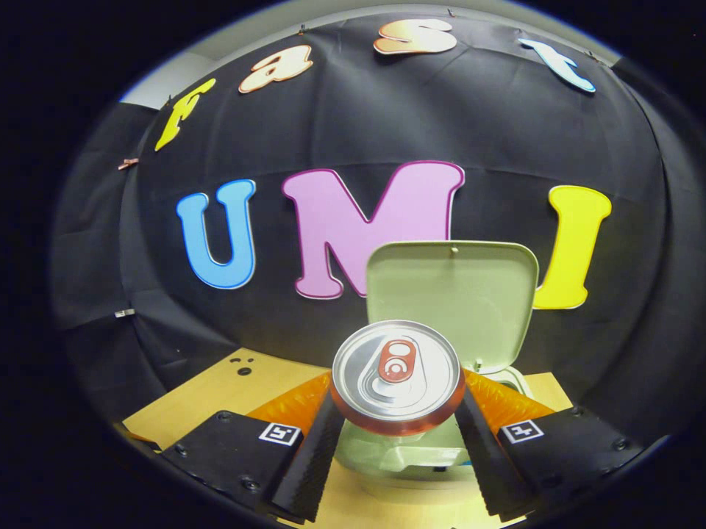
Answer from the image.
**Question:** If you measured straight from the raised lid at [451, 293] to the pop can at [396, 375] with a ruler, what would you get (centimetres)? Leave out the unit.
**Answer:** 17.4

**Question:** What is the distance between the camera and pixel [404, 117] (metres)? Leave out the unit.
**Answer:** 0.345

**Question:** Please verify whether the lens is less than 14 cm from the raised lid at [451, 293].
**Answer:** nope

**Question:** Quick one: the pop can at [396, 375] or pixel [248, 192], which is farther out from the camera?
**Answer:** pixel [248, 192]

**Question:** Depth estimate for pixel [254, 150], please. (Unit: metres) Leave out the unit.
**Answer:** 0.450

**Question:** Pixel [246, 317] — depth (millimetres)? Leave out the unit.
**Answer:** 648

